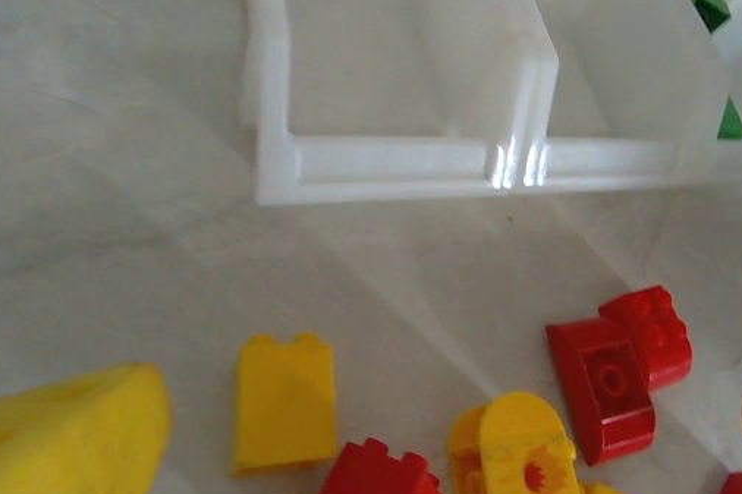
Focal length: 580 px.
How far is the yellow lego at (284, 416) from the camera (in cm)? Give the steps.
Physical span ≈ 4.0 cm
Edges: (284, 345), (284, 469)
Span in pixels = 469 - 345 = 124 px
Depth = focal length · physical span / span in pixels = 580 · 4.0 / 124 = 18.7 cm
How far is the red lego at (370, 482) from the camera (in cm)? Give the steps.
Physical span ≈ 3.7 cm
Edges: (326, 482), (437, 482)
Span in pixels = 437 - 326 = 111 px
Depth = focal length · physical span / span in pixels = 580 · 3.7 / 111 = 19.3 cm
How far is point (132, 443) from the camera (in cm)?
8.3
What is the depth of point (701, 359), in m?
0.312
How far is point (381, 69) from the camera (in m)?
0.326
